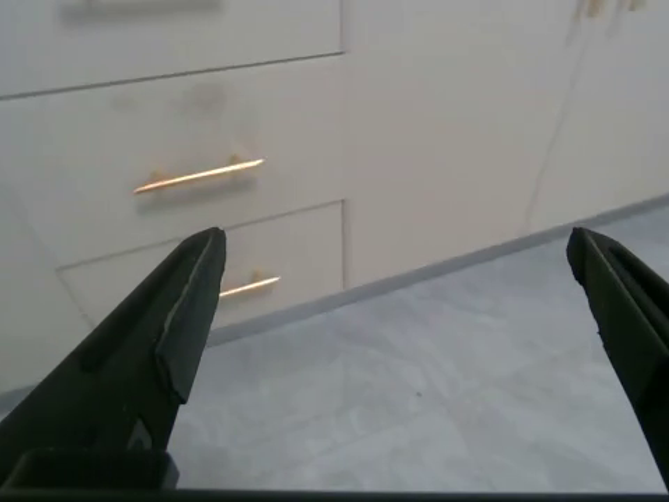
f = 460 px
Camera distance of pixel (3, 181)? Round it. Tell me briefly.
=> Roughly 0.52 metres.
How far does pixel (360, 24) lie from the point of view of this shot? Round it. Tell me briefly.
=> Approximately 0.54 metres.
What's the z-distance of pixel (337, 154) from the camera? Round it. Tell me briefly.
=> Around 0.65 metres.
